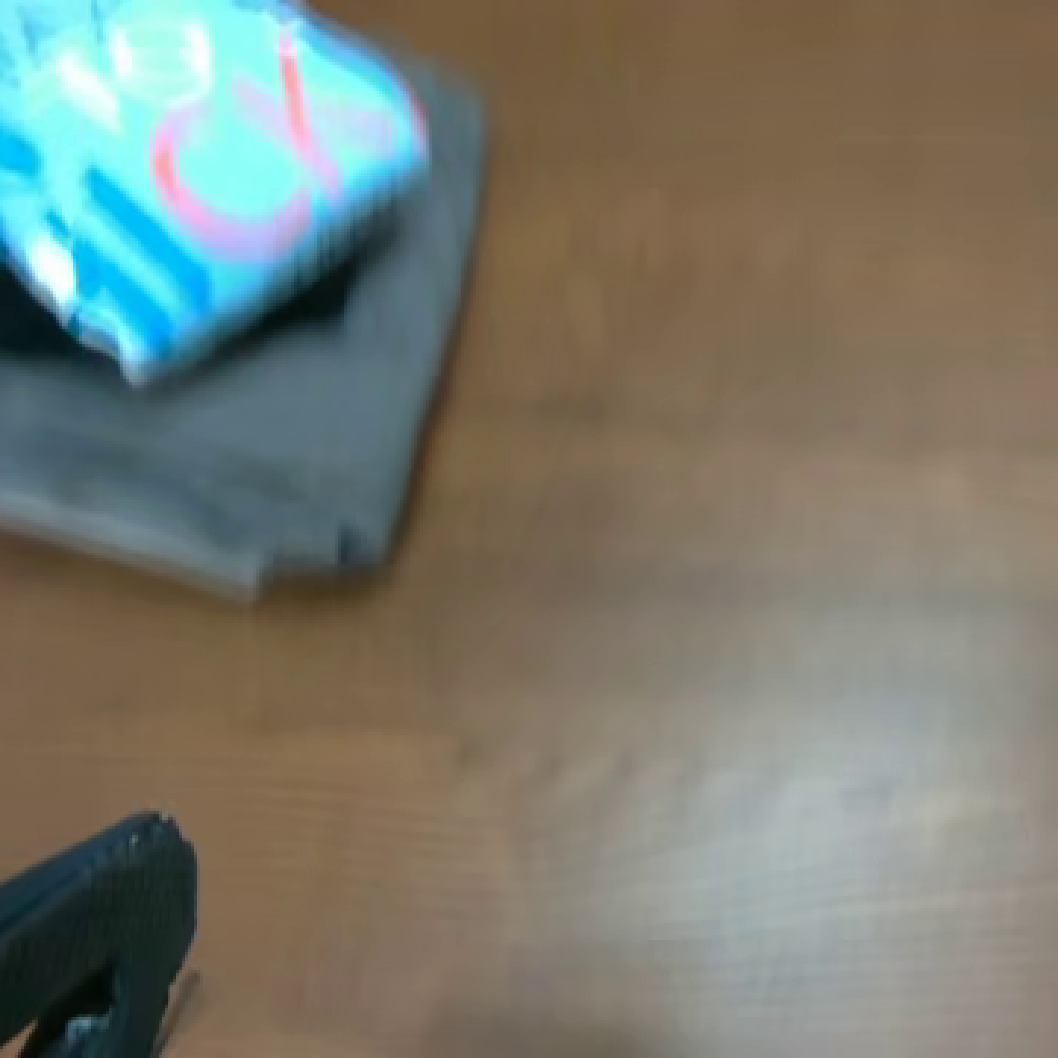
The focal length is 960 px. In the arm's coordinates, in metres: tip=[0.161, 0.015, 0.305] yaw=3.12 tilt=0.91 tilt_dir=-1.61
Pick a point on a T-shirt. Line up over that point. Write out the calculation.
T-shirt: pixel (121, 163)
Where the gripper would land: (628, 961)
Error right in the image: about -0.195 m
Error up in the image: about 0.263 m
Image right, in the arm's axes = (cos(yaw), sin(yaw)) = (cos(3.12), sin(3.12)) = (-1.000, 0.022)
Image up, in the arm's axes = (-sin(yaw), cos(yaw)) = (-0.022, -1.000)
Move = error right * image right + error up * image up = -0.195 * (-1.000, 0.022) + 0.263 * (-0.022, -1.000) = (0.189, -0.267) m
Goal = tip + move = (0.161, 0.015) + (0.189, -0.267) = (0.350, -0.252) m
Distance to move = sqrt(0.189^2 + (-0.267)^2) = 0.327 m
Lined up before the move (within 0.02 m)? 0.327 >= 0.02, so no
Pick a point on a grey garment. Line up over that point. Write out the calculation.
Grey garment: pixel (227, 442)
Where the gripper would land: (628, 961)
Error right in the image: about -0.167 m
Error up in the image: about 0.186 m
Image right, in the arm's axes = (cos(yaw), sin(yaw)) = (cos(3.12), sin(3.12)) = (-1.000, 0.022)
Image up, in the arm's axes = (-sin(yaw), cos(yaw)) = (-0.022, -1.000)
Move = error right * image right + error up * image up = -0.167 * (-1.000, 0.022) + 0.186 * (-0.022, -1.000) = (0.163, -0.190) m
Goal = tip + move = (0.161, 0.015) + (0.163, -0.190) = (0.324, -0.175) m
Distance to move = sqrt(0.163^2 + (-0.190)^2) = 0.250 m
Lined up before the move (within 0.02 m)? 0.250 >= 0.02, so no
